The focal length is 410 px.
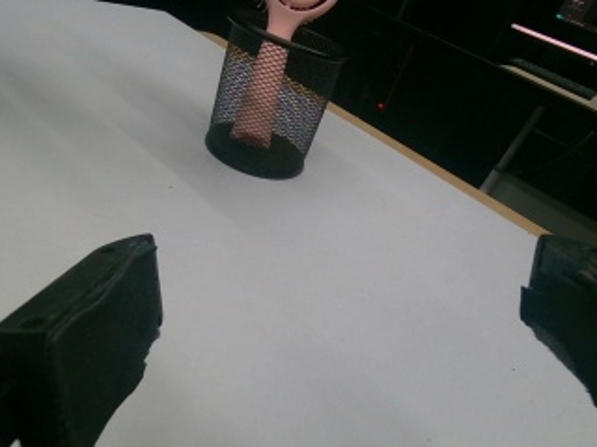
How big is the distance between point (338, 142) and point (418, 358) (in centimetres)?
26.6

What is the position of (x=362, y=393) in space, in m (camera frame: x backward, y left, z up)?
(-0.180, -0.029, -0.076)

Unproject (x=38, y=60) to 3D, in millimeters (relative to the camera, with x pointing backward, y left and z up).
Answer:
(-340, 216, 136)

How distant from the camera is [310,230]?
0.274m

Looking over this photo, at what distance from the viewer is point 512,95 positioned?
1.499m

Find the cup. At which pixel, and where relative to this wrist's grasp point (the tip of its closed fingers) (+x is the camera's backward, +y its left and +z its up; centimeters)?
(273,99), offset (-16.4, 2.9, 9.1)

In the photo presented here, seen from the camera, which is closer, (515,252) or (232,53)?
(232,53)

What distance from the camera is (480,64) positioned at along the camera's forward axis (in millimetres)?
1044

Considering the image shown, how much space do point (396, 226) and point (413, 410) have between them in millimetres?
161

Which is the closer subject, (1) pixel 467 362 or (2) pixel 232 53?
(1) pixel 467 362

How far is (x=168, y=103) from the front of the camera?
1.182 ft

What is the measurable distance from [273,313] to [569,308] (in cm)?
14.7

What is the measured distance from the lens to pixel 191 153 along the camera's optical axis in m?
0.303

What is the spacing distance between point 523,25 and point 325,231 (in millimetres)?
1518

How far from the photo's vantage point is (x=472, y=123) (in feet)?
5.261

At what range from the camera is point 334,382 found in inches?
7.09

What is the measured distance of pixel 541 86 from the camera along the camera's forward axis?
3.231 feet

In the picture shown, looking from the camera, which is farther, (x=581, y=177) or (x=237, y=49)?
(x=581, y=177)
